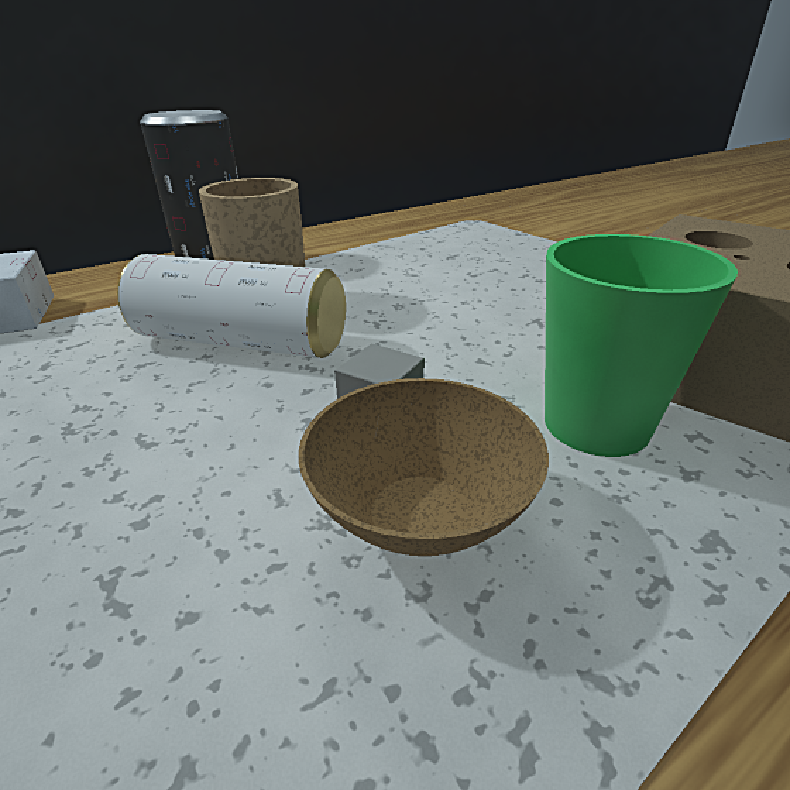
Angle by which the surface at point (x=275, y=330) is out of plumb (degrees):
2°
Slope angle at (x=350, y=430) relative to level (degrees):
59°
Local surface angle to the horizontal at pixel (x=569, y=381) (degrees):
83°
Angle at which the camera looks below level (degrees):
33°
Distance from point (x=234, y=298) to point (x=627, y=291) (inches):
8.2 in
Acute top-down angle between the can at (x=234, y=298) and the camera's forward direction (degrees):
74°
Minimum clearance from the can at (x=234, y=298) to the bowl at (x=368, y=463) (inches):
3.2 in
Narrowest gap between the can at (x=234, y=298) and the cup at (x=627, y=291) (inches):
4.8 in
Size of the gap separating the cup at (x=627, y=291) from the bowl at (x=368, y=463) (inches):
1.3 in
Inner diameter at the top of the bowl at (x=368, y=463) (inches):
3.4 in
